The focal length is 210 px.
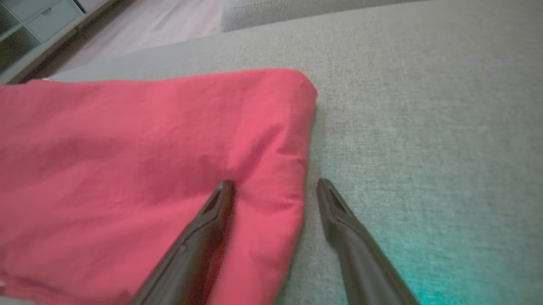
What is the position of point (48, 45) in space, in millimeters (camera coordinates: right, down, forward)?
(-1643, -919, 1431)

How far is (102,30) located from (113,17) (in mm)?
280

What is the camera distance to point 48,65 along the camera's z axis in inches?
67.07

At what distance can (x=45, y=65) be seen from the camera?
5.384 ft

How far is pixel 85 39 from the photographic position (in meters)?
1.82

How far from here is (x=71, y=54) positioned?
1.72m

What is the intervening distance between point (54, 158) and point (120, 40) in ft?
6.38

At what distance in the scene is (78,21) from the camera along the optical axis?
158.4 cm

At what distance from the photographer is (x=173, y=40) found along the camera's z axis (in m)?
1.23

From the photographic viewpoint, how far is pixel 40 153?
13.3 cm

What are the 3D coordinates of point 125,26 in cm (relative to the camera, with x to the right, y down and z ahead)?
(-122.3, -120.0, 168.2)

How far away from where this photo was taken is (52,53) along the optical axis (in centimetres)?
163.1

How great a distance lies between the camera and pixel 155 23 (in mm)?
1491

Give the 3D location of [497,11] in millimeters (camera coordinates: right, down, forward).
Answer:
(166, -116, 140)
